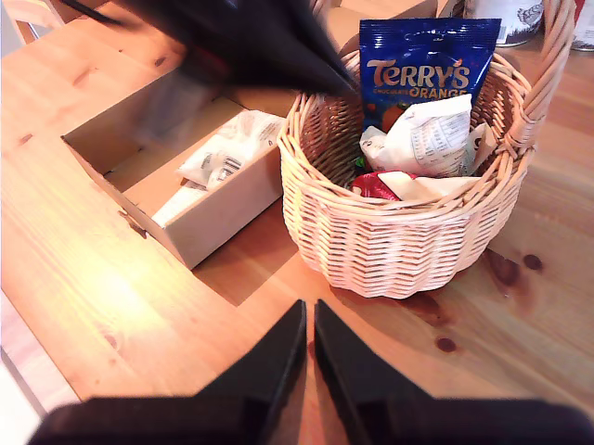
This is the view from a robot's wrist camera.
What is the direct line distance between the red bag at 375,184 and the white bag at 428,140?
4.8 cm
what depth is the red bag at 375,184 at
31.4 cm
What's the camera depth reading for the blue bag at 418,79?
35.2 cm
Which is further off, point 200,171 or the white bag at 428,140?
point 200,171
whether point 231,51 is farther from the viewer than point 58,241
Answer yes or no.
no
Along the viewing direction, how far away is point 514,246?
36.9 cm
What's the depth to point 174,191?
46.4 cm
